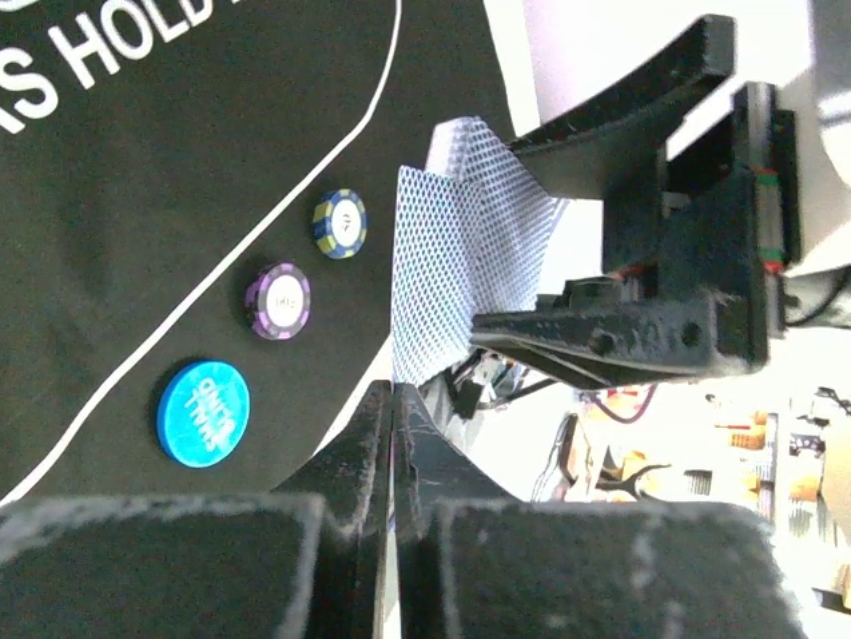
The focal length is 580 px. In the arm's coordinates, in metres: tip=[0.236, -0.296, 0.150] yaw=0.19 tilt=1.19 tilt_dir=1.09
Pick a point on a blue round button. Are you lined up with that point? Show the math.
Blue round button: at (206, 400)
Where the gripper would land, going straight down: (87, 352)
Gap right in the image: about 0.053 m
Gap up in the image: about -0.027 m
Image right, in the arm's axes = (cos(yaw), sin(yaw)) = (cos(0.19), sin(0.19)) = (0.982, 0.189)
Image up, in the arm's axes = (-sin(yaw), cos(yaw)) = (-0.189, 0.982)
Move = gap right * image right + gap up * image up = 0.053 * (0.982, 0.189) + (-0.027) * (-0.189, 0.982) = (0.057, -0.016) m
Target = tip + move = (0.236, -0.296) + (0.057, -0.016) = (0.293, -0.312) m
Length of the move = sqrt(0.057^2 + (-0.016)^2) = 0.059 m
Lined up (within 0.02 m)? 0.059 >= 0.02, so no
